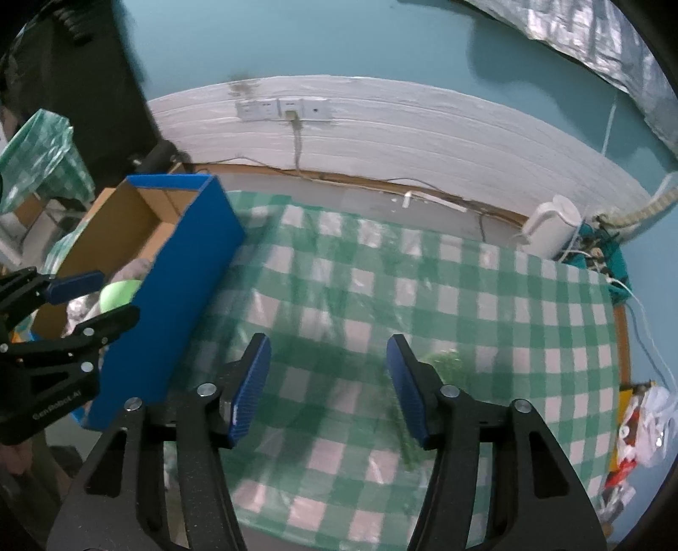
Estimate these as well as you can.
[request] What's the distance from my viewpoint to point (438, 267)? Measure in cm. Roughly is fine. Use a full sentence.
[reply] Along the camera's viewing axis, point (438, 267) is 31 cm out.
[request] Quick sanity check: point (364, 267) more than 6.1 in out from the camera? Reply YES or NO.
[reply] YES
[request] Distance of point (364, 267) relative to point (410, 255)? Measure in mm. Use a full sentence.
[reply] Taking depth into account, point (410, 255) and point (364, 267) are 62 mm apart.
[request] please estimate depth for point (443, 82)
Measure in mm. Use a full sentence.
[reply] Relative to the camera, point (443, 82) sits at a depth of 508 mm.
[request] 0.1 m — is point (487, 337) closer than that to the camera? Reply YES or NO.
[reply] NO
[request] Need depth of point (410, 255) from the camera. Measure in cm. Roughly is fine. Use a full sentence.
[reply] Along the camera's viewing axis, point (410, 255) is 32 cm out.
